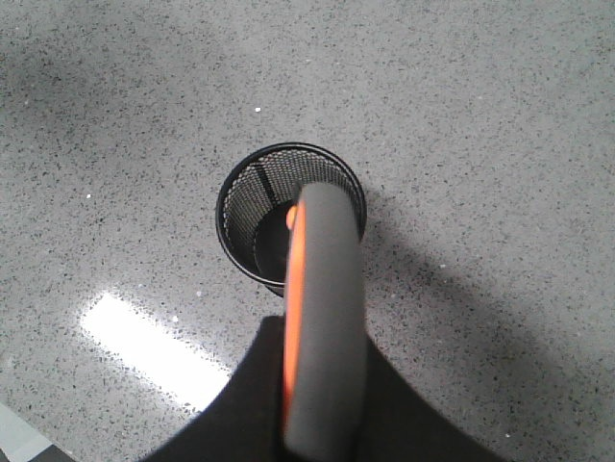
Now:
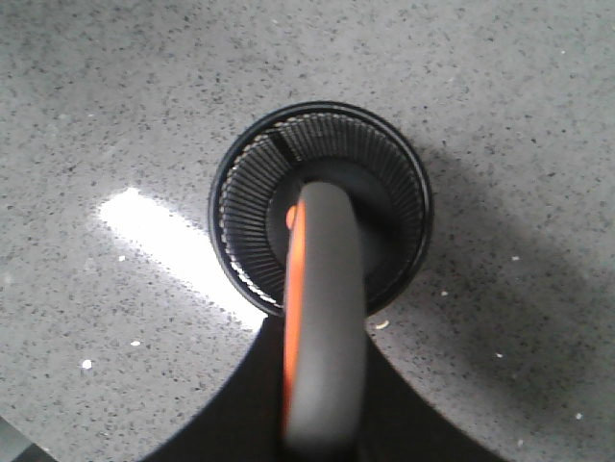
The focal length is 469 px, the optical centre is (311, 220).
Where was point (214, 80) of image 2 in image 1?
[213, 151]
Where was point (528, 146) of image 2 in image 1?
[442, 186]
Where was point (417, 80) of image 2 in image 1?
[359, 144]
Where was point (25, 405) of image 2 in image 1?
[52, 414]
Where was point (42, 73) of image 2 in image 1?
[82, 152]
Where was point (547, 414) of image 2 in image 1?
[481, 385]
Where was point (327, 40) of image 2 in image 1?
[293, 121]
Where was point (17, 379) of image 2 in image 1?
[46, 392]
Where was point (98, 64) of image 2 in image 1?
[125, 144]
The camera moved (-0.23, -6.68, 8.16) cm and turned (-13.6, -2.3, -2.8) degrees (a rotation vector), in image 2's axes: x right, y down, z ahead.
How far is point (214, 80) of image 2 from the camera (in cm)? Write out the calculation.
Match in image 1: (213, 151)
Lens distortion: small
With the camera's turn undone = (213, 151) rotated by (13.6, 2.3, 2.8) degrees = (233, 27)
Shift in y = 27 − 80 = -53 px
Pixels from centre = 27 − 220 = -193 px
Depth = (focal length × move down − pixels from centre × move ahead) ÷ shift = (469 × (-6.68) − (-193) × 8.16) ÷ (-53) = (-3132.92 − (-1574.88)) ÷ (-53) = -1558.04 ÷ (-53) = 29.4 cm
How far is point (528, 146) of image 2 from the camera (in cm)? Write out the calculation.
Match in image 1: (442, 186)
Lens distortion: small
With the camera's turn undone = (442, 186) rotated by (13.6, 2.3, 2.8) degrees = (474, 76)
Shift in y = 76 − 146 = -70 px
Pixels from centre = 76 − 220 = -144 px
Depth = (focal length × move down − pixels from centre × move ahead) ÷ shift = (469 × (-6.68) − (-144) × 8.16) ÷ (-70) = (-3132.92 − (-1175.04)) ÷ (-70) = -1957.88 ÷ (-70) = 28.0 cm
